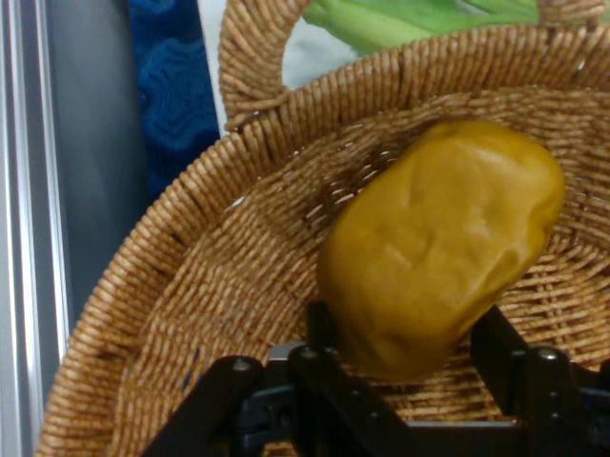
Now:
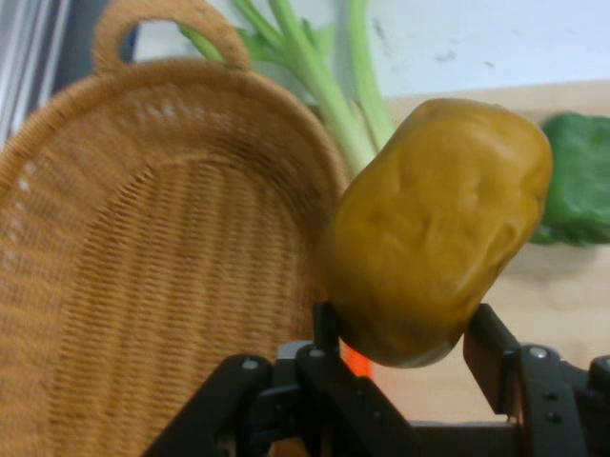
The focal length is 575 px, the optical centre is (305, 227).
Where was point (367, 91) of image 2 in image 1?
out of view
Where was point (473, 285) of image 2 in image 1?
moved
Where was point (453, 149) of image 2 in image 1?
moved
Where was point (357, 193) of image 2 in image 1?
moved
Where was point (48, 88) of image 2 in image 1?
[57, 191]
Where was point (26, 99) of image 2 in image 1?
[33, 216]
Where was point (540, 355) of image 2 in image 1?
on the gripper
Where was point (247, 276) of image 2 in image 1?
out of view
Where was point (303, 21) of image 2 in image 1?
out of view
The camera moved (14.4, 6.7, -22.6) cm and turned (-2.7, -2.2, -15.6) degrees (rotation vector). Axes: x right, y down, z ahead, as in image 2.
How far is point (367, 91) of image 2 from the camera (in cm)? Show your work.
Same point in image 1: out of view, so can't triangulate
Depth ≈ 41.0 cm
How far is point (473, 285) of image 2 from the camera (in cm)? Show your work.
Same point in image 1: it moved, so can't triangulate
Depth ≈ 14.5 cm
